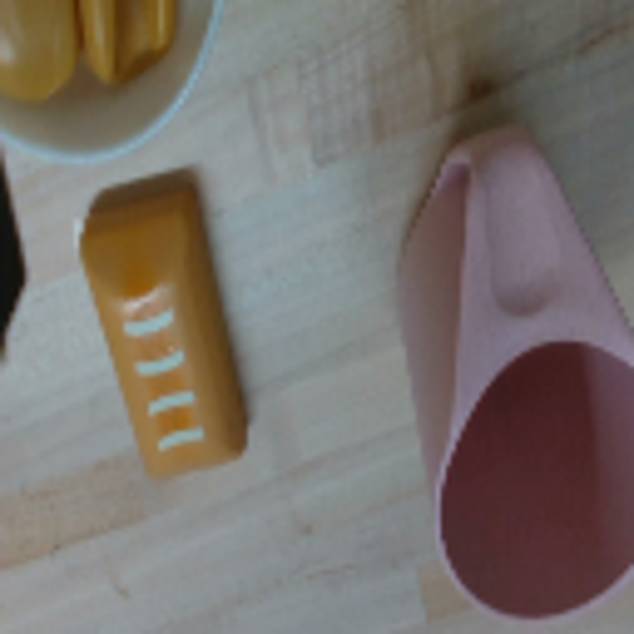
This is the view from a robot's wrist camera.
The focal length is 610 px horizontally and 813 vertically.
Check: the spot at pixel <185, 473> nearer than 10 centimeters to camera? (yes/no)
no
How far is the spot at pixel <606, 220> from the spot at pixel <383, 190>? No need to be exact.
10 centimeters
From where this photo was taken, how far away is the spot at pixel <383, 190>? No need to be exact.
26 centimeters
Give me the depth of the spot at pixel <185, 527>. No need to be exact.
31 centimeters
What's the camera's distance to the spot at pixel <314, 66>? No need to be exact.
24 centimeters
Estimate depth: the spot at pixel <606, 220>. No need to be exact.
26 centimeters
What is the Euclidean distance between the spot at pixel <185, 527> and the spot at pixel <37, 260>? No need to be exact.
12 centimeters
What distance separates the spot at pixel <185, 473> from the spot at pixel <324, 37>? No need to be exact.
15 centimeters
